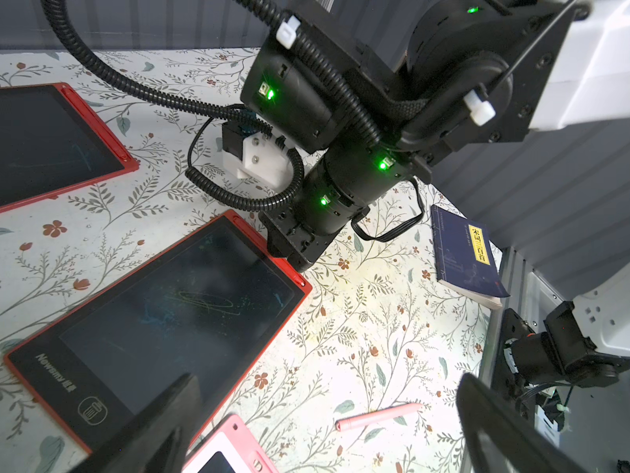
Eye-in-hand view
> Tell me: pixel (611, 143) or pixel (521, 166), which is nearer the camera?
pixel (611, 143)
